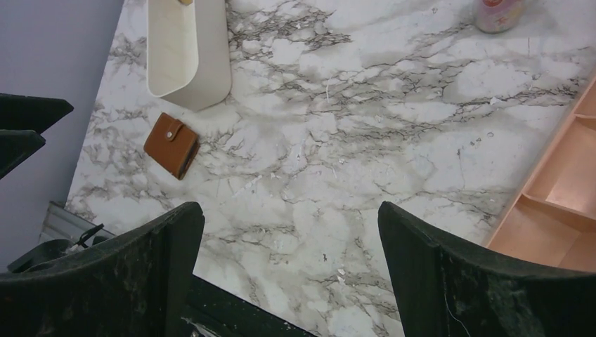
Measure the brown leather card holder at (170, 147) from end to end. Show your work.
True size ~ 7.9 cm
Edges: (161, 165), (183, 124)
Size in pixels = sqrt((183 - 161)**2 + (165 - 124)**2) = 47 px
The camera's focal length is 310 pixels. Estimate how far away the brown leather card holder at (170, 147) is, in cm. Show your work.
Depth = focal length * true size / size in pixels = 310 * 7.9 / 47 = 52.1 cm
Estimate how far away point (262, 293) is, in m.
0.407
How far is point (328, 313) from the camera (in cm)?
36.5
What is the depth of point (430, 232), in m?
0.101
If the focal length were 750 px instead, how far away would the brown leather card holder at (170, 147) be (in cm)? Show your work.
Depth = focal length * true size / size in pixels = 750 * 7.9 / 47 = 126.1 cm
